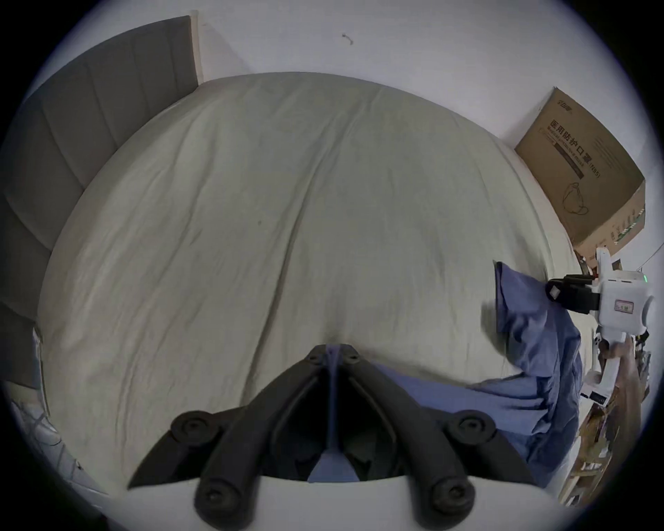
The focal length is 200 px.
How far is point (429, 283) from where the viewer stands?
0.171 meters

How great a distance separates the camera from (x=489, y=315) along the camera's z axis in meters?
0.166

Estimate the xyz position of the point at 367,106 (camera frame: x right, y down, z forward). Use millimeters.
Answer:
(77, -356, 341)

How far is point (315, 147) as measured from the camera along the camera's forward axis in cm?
23.6

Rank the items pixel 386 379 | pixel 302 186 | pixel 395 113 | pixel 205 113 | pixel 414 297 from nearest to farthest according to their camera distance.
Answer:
pixel 386 379
pixel 414 297
pixel 302 186
pixel 205 113
pixel 395 113

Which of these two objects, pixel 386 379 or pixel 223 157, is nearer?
pixel 386 379

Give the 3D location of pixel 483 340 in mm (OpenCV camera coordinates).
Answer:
(155, 76, 154)

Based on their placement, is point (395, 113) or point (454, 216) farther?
point (395, 113)

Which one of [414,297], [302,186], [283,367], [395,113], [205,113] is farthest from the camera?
[395,113]

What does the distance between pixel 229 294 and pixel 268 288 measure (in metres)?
0.032

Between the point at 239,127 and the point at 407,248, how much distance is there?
31.4cm

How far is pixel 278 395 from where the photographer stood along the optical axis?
6.3 centimetres

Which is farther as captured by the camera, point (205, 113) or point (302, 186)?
point (205, 113)

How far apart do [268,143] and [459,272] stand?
288 mm

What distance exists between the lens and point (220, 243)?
159mm

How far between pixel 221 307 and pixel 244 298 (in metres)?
0.020

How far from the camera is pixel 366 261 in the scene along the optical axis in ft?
0.562

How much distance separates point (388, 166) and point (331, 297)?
197 millimetres

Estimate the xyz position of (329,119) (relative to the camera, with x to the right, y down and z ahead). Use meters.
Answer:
(-0.006, -0.257, 0.282)

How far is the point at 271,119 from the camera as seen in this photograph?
26.5cm

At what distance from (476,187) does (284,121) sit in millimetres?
344

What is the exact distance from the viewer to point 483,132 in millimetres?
502

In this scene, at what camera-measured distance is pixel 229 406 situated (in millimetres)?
107
